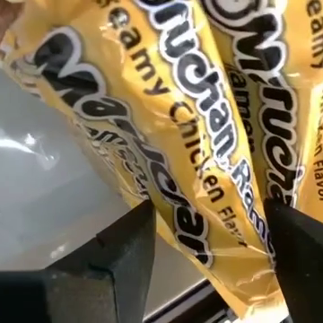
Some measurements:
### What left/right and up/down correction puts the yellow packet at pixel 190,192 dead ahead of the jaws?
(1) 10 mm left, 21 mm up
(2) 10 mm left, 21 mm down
1

